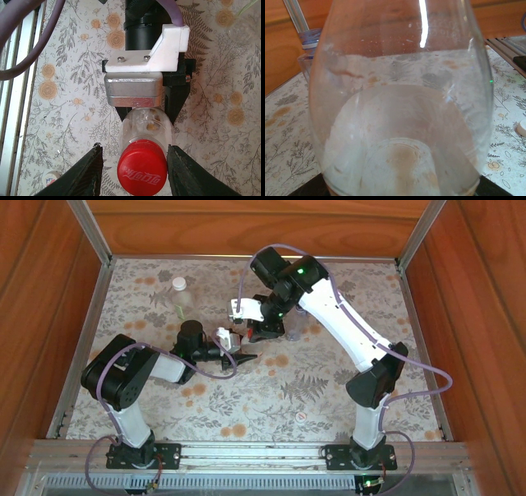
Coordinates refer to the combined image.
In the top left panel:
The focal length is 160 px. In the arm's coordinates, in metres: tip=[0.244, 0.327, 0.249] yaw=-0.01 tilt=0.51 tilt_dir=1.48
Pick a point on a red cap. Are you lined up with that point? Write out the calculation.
Red cap: pixel (142, 168)
Going straight down, the gripper lands at: (134, 152)
Offset right in the picture ≈ 0.004 m
Offset up in the picture ≈ -0.008 m
Picture right, in the arm's axes = (cos(yaw), sin(yaw)) = (cos(-0.01), sin(-0.01)) = (1.000, -0.010)
Picture up, in the arm's axes = (-sin(yaw), cos(yaw)) = (0.010, 1.000)
Move = offset right × picture right + offset up × picture up = 0.004 × (1.000, -0.010) + (-0.008) × (0.010, 1.000) = (0.004, -0.008) m
New position = tip + move = (0.244, 0.327) + (0.004, -0.008) = (0.248, 0.319) m
Length of the move = √(0.004² + (-0.008)²) = 0.009 m
Lined up (within 0.02 m)? 0.009 < 0.02, so yes
